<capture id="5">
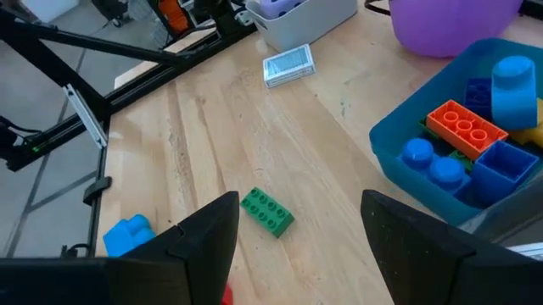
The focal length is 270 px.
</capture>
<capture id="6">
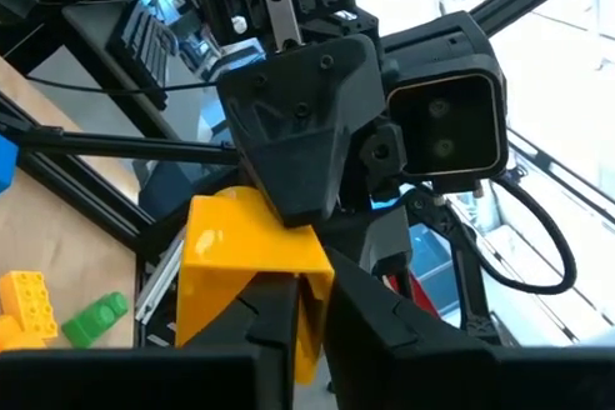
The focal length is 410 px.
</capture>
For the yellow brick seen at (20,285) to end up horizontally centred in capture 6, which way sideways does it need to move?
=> right
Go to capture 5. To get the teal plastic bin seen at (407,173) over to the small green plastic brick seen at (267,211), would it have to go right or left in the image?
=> left
